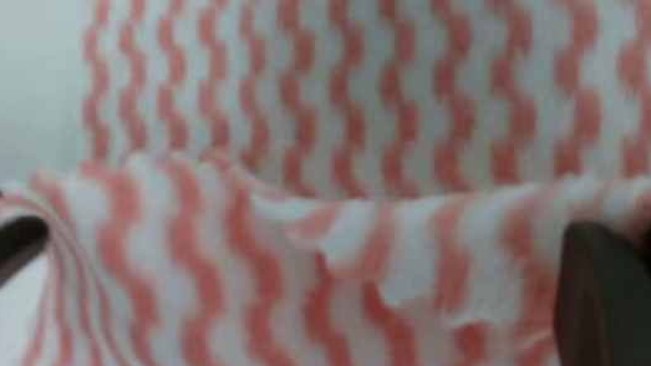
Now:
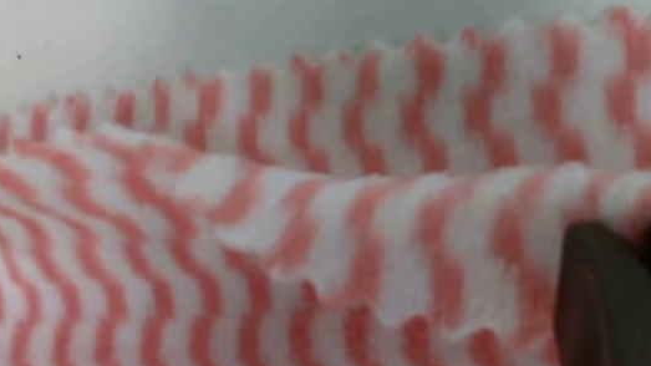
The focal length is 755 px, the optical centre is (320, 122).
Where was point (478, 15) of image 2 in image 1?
out of view
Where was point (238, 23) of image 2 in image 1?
out of view
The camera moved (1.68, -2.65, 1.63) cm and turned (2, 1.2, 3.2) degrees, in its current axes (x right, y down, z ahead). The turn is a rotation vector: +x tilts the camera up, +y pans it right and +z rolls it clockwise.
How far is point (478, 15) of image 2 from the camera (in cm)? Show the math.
In image 1: out of view, so can't triangulate
Depth by eye ≈ 16.7 cm
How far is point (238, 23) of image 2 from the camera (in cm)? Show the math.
In image 1: out of view, so can't triangulate
Depth by eye ≈ 19.3 cm
